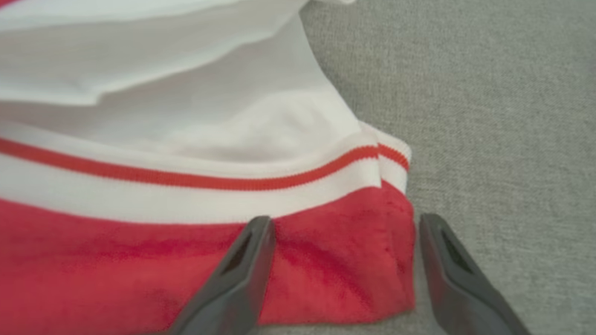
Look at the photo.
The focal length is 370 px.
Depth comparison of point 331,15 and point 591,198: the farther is point 331,15.
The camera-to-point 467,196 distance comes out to 11.2 centimetres.
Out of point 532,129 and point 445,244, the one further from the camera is point 532,129.
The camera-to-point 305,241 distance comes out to 9.7 centimetres.
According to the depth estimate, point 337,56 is 15.0 centimetres from the camera.
